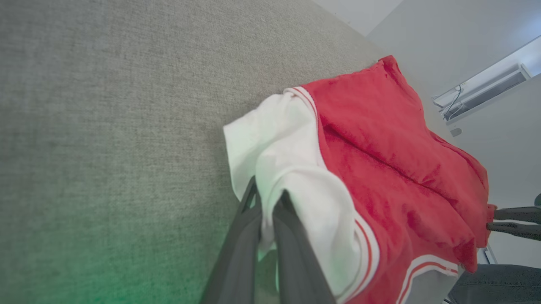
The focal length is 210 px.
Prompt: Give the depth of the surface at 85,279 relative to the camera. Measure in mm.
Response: 70mm

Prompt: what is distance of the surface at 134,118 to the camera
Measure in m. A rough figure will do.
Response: 0.09m

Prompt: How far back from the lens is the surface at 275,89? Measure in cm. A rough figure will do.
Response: 15cm

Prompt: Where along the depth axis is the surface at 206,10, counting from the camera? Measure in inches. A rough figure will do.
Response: 6in

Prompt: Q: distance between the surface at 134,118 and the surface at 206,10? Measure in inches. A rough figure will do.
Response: 4in

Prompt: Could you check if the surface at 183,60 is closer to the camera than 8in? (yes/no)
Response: yes

